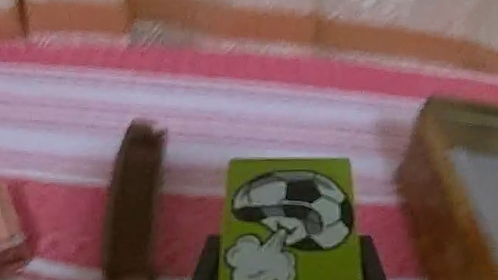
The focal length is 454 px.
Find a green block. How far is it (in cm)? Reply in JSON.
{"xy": [291, 233], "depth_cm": 10.1}
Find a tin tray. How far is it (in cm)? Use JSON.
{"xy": [458, 213], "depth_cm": 18.3}
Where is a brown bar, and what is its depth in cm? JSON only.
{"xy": [135, 203], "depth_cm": 19.8}
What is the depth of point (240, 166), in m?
0.113
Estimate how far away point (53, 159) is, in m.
0.229
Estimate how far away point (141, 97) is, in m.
0.294
